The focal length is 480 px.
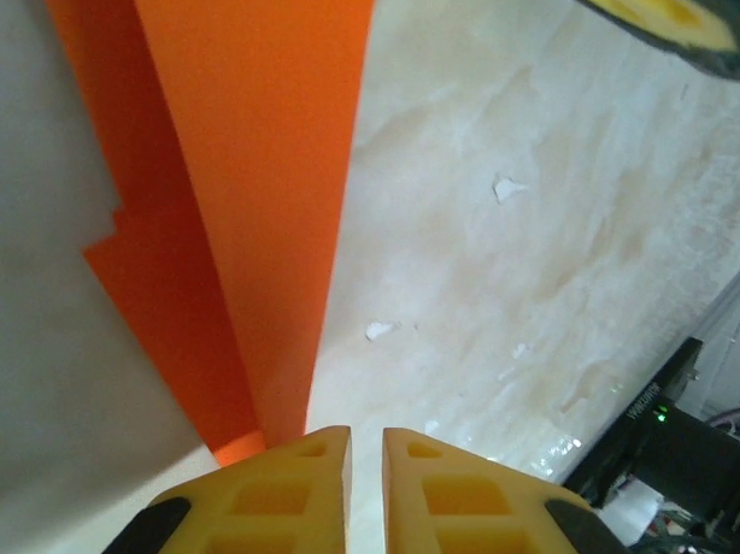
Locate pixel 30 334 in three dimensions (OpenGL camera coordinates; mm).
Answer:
(-48, -8, -65)

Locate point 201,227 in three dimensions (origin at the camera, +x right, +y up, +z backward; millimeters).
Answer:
(-26, 8, -72)

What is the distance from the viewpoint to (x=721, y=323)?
48.3 centimetres

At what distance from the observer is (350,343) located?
0.365 ft

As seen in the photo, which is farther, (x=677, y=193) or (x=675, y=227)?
(x=675, y=227)

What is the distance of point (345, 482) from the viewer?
3.04 inches

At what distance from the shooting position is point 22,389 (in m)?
0.07

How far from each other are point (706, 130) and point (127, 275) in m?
0.26

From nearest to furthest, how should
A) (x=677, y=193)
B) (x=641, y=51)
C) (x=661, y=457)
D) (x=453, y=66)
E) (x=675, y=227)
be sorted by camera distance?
(x=453, y=66), (x=641, y=51), (x=677, y=193), (x=675, y=227), (x=661, y=457)

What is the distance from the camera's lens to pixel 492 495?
0.07 metres

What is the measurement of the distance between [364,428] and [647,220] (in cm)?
16.8

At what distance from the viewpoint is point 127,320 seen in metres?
0.07

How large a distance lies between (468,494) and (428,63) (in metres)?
0.08

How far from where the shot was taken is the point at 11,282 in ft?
0.20

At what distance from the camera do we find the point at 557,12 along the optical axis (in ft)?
0.38

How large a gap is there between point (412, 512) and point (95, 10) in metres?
0.07

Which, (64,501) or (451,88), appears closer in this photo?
(64,501)
